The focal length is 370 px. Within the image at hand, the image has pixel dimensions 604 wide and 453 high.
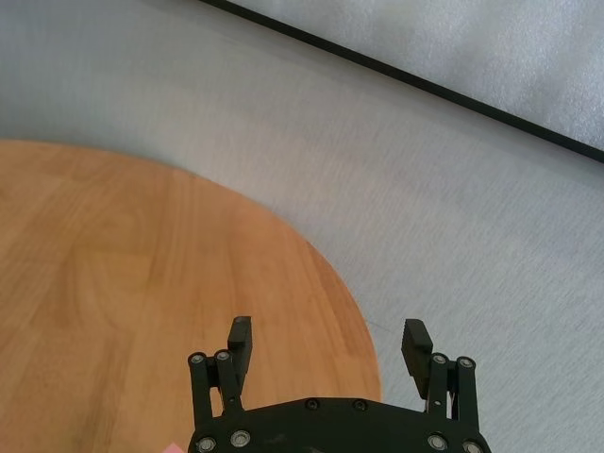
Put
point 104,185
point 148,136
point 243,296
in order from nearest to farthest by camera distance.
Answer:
1. point 243,296
2. point 104,185
3. point 148,136

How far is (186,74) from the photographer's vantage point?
1.762ft

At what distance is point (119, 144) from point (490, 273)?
2.011 feet

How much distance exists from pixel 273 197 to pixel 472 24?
338 mm

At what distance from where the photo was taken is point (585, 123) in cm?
40.9

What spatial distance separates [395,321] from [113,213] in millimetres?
440

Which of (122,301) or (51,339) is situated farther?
(122,301)

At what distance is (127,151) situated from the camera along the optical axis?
0.615 m

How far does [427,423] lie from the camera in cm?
10.3

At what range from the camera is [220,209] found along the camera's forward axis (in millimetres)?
525

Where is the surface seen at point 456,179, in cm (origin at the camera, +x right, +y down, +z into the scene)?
(20.4, -6.5, 49.1)

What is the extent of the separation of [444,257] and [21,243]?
0.507 meters

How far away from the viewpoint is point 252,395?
291 mm

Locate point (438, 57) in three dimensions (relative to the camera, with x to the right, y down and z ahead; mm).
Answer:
(156, -196, 423)

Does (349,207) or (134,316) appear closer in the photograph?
(134,316)

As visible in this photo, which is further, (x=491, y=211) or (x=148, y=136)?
(x=148, y=136)

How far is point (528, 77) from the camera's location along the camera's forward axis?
407mm

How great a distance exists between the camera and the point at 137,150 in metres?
0.609

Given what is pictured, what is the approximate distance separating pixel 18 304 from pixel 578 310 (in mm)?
650

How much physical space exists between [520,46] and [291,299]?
1.214 feet

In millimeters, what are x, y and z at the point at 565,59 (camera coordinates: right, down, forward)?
(281, -180, 392)

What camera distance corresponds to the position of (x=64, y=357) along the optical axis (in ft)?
0.872

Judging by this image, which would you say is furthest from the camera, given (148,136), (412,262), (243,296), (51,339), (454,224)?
(148,136)
